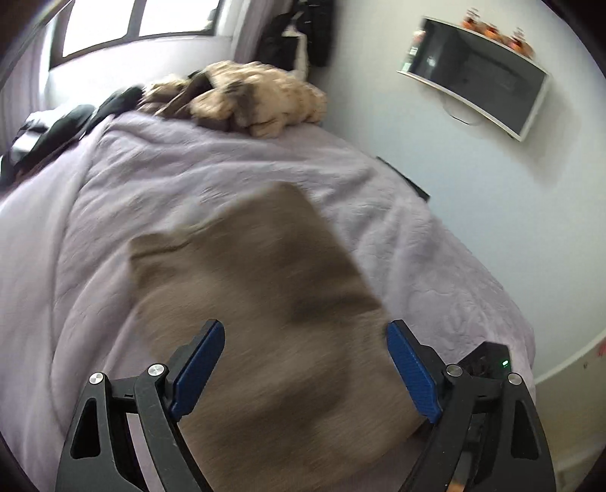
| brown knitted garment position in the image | (257,273) |
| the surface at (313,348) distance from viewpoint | 190 millimetres. |
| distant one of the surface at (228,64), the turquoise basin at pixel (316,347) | Not in frame. |
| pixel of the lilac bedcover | (189,181) |
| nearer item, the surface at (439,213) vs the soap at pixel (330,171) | Soap not found. |
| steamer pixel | Not in the image. |
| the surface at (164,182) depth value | 300 millimetres. |
